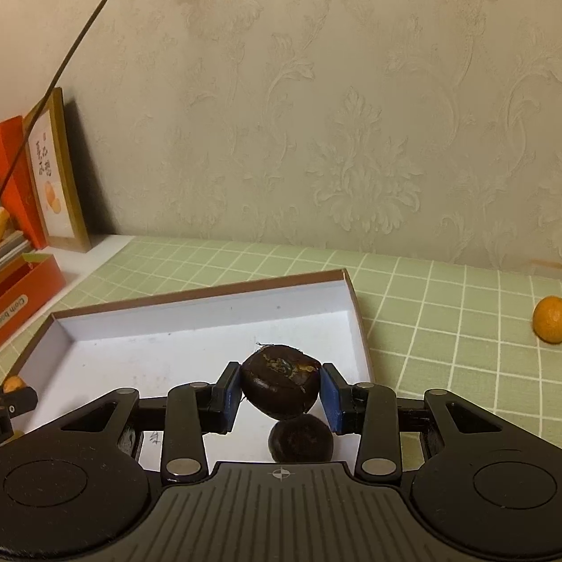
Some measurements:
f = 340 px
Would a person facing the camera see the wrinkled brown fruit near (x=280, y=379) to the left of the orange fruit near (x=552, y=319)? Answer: no
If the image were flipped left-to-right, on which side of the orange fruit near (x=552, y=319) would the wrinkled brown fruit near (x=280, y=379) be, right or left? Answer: right
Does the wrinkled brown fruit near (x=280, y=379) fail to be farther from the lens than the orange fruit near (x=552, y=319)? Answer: yes
